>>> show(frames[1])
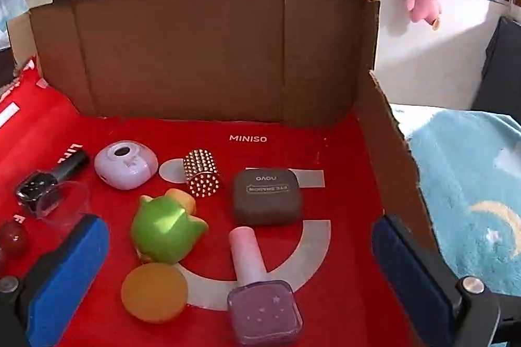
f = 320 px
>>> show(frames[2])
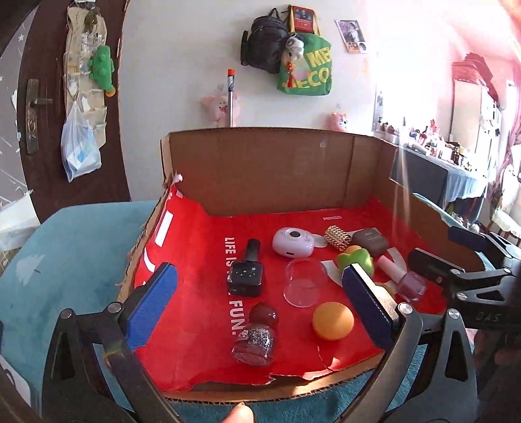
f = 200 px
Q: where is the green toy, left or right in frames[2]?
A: right
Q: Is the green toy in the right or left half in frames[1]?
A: left
